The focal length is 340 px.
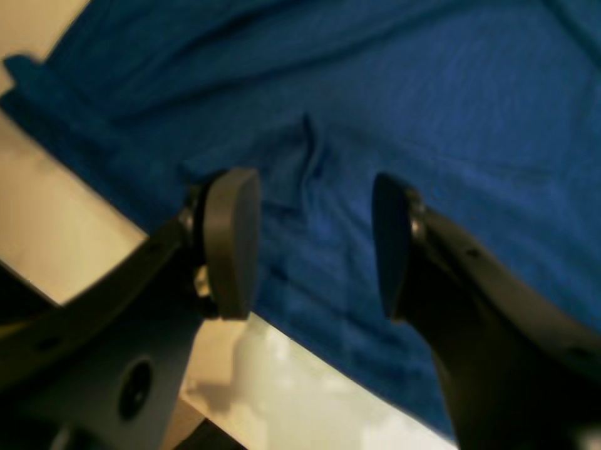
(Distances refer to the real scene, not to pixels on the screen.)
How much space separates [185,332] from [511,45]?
0.861 feet

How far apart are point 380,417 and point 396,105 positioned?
0.21 m

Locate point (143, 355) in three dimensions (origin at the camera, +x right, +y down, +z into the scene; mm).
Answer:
(-32, 27, 71)

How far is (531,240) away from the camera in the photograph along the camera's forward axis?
0.685ft

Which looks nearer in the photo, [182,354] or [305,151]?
[182,354]

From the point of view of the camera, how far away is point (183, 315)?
87 millimetres

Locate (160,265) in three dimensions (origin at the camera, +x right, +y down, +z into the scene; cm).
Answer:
(-3.0, 0.9, 7.6)

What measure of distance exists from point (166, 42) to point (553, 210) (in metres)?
0.32

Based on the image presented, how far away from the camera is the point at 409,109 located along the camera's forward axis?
0.24 meters

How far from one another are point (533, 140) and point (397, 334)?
6.02 inches

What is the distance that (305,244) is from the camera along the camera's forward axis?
0.25 meters

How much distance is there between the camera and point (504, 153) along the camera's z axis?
21.9cm

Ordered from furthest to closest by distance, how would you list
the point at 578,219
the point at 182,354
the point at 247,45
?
1. the point at 247,45
2. the point at 578,219
3. the point at 182,354

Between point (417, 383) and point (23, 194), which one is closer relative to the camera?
point (417, 383)

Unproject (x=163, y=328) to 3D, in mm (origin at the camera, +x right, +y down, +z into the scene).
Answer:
(-30, 23, 77)

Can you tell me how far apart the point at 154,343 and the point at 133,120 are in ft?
0.91

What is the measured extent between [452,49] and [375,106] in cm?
6.4

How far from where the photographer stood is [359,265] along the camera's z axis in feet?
0.77

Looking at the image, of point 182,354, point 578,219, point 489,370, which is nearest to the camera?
point 489,370

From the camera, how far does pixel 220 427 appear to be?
254 millimetres

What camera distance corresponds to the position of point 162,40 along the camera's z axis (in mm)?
300

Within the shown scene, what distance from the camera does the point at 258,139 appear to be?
267mm

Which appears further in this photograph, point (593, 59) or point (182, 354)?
point (593, 59)
